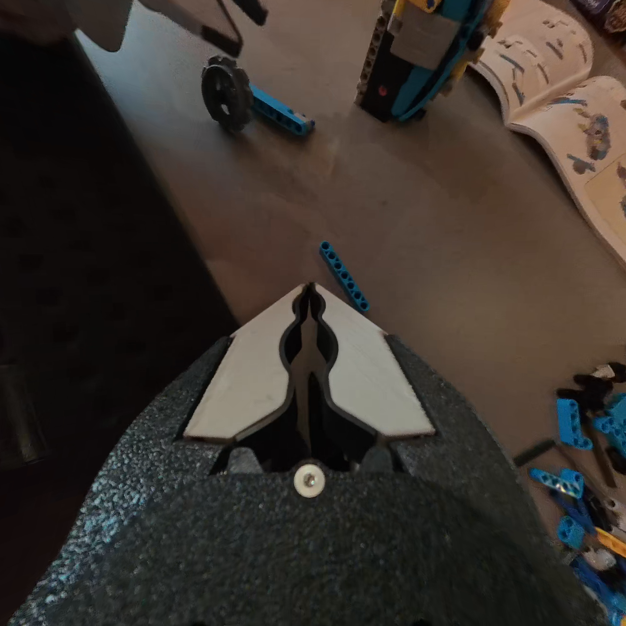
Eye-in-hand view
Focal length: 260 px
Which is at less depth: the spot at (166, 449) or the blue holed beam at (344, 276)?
The spot at (166, 449)
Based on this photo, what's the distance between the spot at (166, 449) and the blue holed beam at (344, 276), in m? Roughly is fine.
0.15 metres
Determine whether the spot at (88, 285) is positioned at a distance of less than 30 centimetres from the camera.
Yes
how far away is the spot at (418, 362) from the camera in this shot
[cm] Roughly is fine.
8 centimetres
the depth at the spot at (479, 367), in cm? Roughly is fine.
19 centimetres
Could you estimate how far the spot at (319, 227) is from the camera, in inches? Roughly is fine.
8 inches
